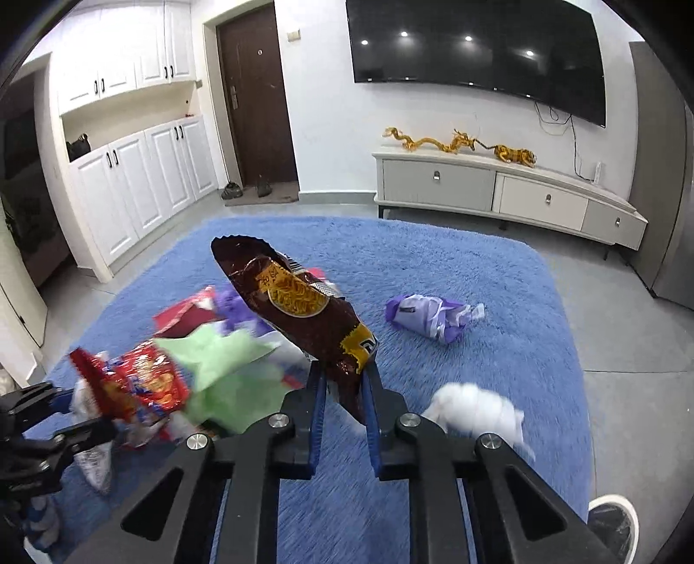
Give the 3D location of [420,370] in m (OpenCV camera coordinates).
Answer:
(0.054, 0.048, 0.177)

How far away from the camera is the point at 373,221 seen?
14.22 inches

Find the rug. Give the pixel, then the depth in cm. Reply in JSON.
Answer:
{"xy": [477, 269], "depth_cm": 25.8}

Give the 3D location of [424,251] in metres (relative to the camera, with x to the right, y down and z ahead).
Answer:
(0.093, -0.058, 0.292)

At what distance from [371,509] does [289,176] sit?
8.500 feet

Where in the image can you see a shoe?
(612, 525)

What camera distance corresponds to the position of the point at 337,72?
44.72 inches

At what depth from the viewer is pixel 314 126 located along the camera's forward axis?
141.4 centimetres

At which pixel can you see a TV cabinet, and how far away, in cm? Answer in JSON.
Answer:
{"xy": [499, 191], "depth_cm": 111.0}

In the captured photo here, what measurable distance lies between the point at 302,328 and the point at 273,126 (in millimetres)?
2570

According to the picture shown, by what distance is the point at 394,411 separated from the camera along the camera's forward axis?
7.6cm

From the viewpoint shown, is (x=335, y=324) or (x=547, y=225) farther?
(x=547, y=225)

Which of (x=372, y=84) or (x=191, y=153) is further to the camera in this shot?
(x=191, y=153)

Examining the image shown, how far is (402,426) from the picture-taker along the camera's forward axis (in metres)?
0.067

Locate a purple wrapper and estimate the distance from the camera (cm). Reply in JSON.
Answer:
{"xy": [427, 319], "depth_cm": 18.4}

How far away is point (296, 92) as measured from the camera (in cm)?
128.4

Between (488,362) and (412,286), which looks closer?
(488,362)

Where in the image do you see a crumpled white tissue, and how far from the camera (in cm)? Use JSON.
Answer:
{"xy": [475, 412], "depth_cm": 12.3}

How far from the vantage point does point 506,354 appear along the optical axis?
175 millimetres

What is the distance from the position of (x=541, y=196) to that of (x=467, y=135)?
20.93 inches

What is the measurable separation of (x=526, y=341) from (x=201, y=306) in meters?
0.278

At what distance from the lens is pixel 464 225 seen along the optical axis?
1342 mm

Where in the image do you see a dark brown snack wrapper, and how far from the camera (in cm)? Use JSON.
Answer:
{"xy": [304, 313], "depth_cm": 8.8}
